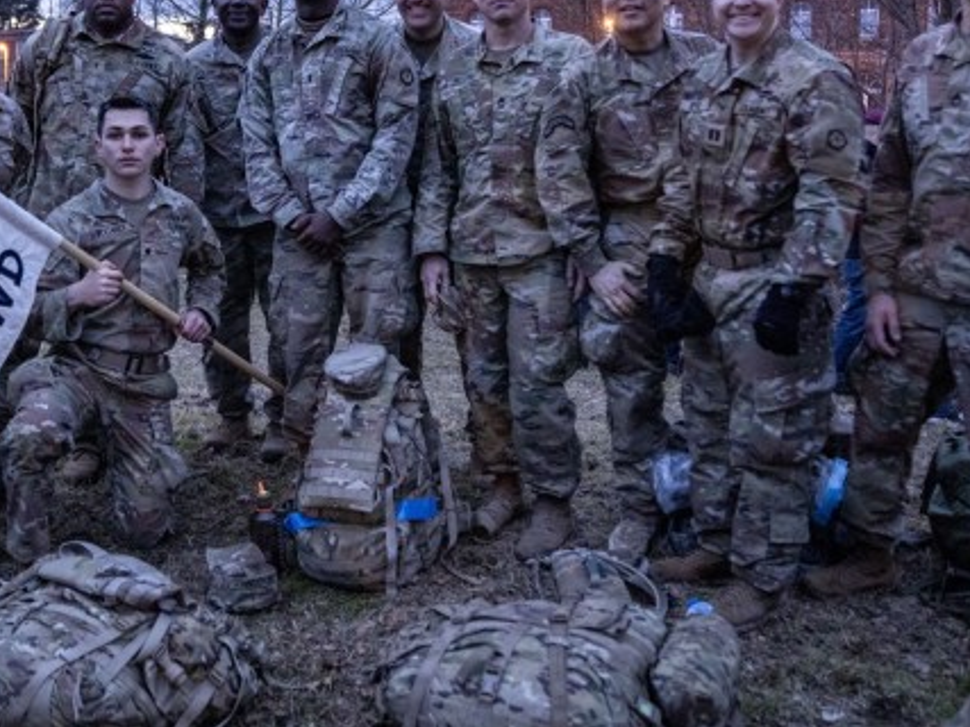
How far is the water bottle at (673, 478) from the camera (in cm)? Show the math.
Endpoints: (671, 450), (669, 515)
Real span ≈ 30.0 cm
Apparent span = √((671 - 669)² + (515 - 450)²) = 65 px
Focal length ≈ 1000 px
Depth = focal length × real span / apparent span = 1000 × 30.0 / 65 = 461.5 cm
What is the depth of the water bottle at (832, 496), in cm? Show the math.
Endpoints: (834, 457), (824, 527)
Real span ≈ 31.0 cm
Apparent span = √((834 - 824)² + (527 - 457)²) = 71 px
Depth = focal length × real span / apparent span = 1000 × 31.0 / 71 = 436.6 cm
